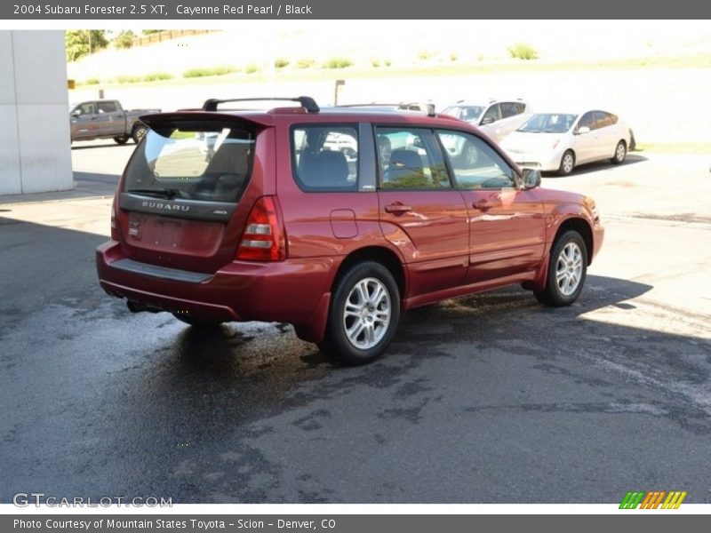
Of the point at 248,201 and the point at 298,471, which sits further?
the point at 248,201

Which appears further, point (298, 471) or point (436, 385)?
point (436, 385)

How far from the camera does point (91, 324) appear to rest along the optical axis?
295 inches

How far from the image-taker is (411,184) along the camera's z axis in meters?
6.65

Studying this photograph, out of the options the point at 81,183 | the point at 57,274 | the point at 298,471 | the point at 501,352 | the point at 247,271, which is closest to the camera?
the point at 298,471

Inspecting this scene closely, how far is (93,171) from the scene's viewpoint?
77.6ft

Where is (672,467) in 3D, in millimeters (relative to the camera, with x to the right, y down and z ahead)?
(1640, 1042, 4582)

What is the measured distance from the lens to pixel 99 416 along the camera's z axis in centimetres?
530

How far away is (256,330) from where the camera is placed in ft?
23.9

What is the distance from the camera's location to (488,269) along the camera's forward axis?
7254 mm

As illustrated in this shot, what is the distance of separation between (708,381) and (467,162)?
2.53 meters

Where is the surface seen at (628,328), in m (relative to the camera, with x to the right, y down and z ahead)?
(2.29, 0.52, 7.42)

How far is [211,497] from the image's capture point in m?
4.20

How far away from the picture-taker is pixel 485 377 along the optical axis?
604 centimetres

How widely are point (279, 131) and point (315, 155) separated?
1.09 feet

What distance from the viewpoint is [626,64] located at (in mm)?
36031

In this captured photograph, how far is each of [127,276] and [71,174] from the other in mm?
13251

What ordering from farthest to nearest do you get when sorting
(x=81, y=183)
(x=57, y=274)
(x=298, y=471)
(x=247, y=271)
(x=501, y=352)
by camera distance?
1. (x=81, y=183)
2. (x=57, y=274)
3. (x=501, y=352)
4. (x=247, y=271)
5. (x=298, y=471)

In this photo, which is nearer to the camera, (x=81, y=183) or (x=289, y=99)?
(x=289, y=99)

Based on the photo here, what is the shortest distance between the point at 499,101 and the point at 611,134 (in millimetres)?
3489

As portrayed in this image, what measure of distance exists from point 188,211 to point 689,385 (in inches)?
139

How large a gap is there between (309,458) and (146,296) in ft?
6.56

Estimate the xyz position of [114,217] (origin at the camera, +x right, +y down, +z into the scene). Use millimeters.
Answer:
(-1794, -367, 6582)
